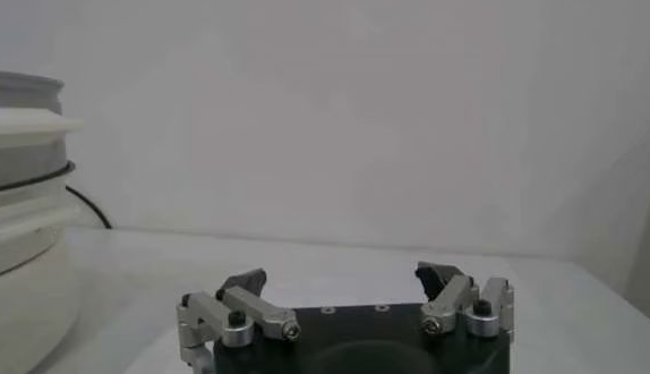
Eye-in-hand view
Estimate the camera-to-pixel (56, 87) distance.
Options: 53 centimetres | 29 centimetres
29 centimetres
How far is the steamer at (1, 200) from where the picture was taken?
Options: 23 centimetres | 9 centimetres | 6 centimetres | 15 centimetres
23 centimetres
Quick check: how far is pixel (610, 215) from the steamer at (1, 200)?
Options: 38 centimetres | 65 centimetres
65 centimetres
